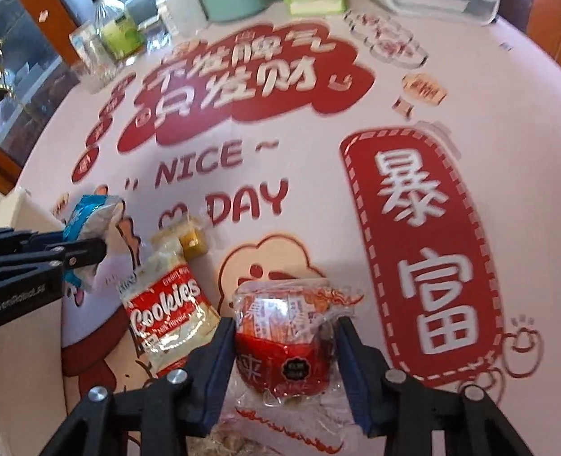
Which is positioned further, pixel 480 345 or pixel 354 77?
pixel 354 77

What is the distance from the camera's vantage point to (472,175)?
0.182 m

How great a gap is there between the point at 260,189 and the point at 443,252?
14.3cm

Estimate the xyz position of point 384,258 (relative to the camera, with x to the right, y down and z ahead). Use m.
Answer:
(0.068, 0.019, 0.169)

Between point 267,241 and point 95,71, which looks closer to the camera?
point 267,241

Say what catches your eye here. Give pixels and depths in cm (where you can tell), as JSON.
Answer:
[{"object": "clear wrapper", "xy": [284, 338]}, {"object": "brownish crumbly filling", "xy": [225, 450], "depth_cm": 11.5}, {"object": "small yellow-wrapped snack", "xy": [190, 239], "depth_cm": 18.5}]

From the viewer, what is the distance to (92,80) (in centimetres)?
40.8

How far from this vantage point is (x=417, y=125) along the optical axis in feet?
0.703

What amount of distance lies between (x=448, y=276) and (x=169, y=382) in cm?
16.9

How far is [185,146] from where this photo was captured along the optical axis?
257 mm

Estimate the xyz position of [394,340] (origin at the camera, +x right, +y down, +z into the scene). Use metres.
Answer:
(0.069, 0.067, 0.145)

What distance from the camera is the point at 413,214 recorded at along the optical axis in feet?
0.585

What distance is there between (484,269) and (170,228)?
0.748 ft

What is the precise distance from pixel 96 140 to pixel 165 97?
0.122 metres

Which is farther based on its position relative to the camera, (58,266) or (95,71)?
(95,71)

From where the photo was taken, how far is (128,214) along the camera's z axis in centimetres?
23.4

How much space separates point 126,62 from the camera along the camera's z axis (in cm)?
43.7

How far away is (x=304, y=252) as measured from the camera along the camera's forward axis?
7.18 inches
